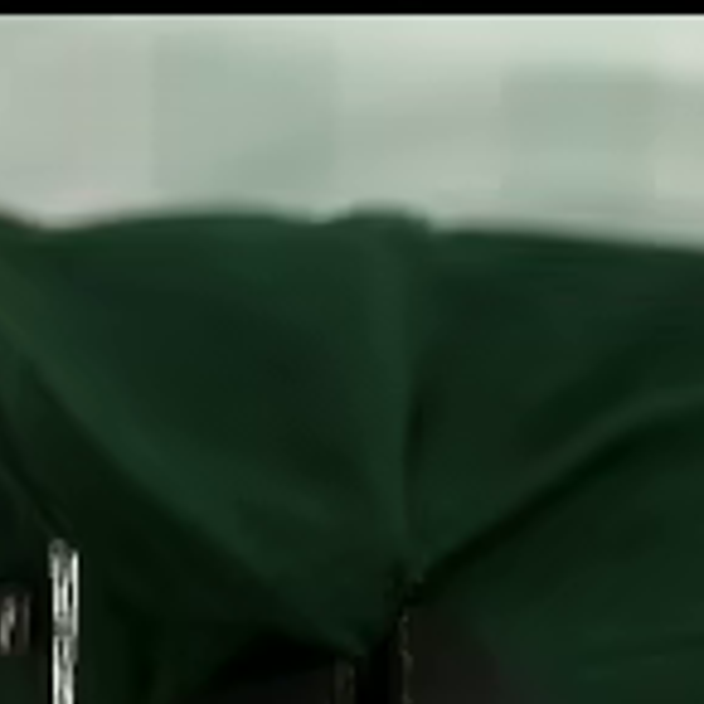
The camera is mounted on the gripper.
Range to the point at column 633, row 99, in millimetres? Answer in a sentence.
The point at column 633, row 99 sits 275 mm from the camera.

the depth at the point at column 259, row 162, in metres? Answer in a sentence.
From where the picture was taken, the point at column 259, row 162 is about 0.251 m away.

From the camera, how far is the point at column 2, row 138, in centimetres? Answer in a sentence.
Measured from the camera, the point at column 2, row 138 is 23.8 cm away.

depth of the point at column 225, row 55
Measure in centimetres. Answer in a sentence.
The distance between the lens and the point at column 225, row 55 is 24.8 cm.

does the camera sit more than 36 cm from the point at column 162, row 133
no

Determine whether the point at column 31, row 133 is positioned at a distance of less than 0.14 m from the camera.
no

